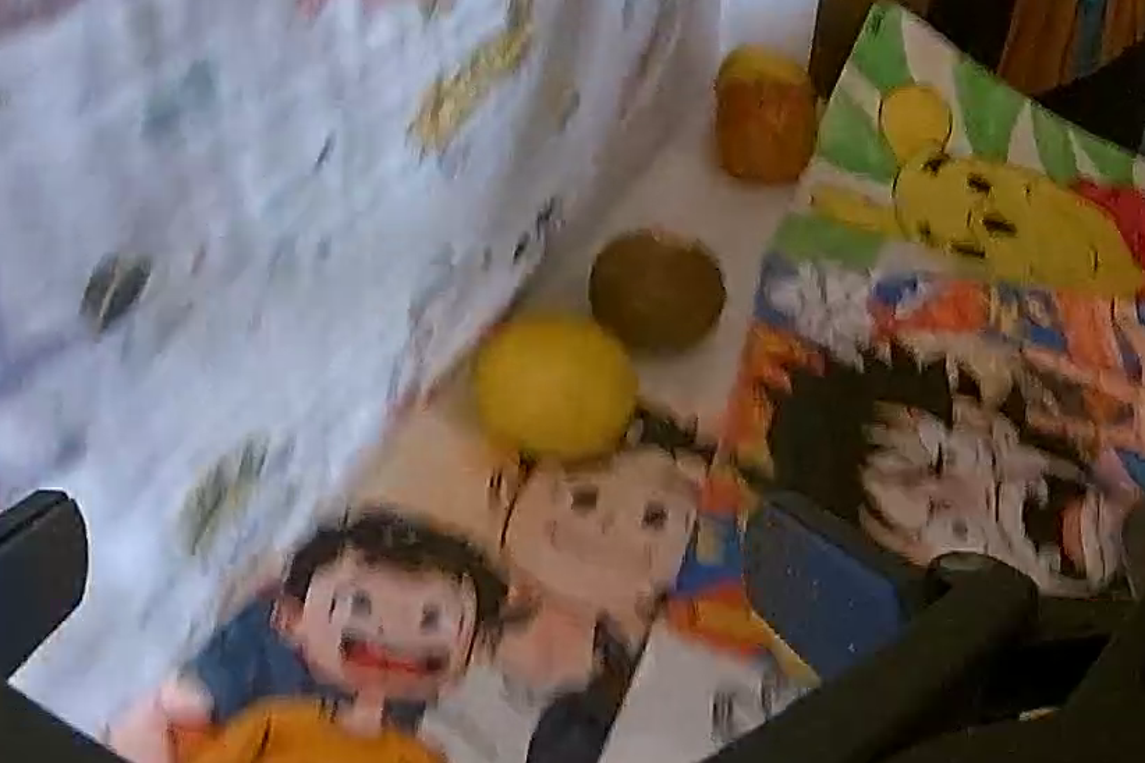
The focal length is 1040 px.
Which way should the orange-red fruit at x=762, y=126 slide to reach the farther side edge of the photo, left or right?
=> left
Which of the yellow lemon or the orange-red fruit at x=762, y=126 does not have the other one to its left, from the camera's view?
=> the yellow lemon
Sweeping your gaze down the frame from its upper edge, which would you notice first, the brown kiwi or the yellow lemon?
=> the brown kiwi
